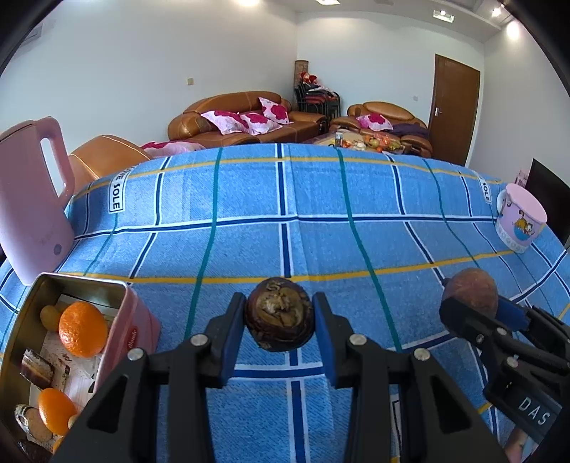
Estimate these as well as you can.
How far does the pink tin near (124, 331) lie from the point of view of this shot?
3.9 inches.

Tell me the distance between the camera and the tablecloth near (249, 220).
9.4 inches.

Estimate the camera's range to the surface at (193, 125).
70.9 inches.

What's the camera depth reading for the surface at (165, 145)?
43.7 inches.

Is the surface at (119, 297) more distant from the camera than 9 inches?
No.

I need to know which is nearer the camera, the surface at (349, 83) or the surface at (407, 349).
The surface at (407, 349).

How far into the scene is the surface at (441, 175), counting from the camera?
10.0 inches.

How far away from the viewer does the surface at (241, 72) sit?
90.4 inches.

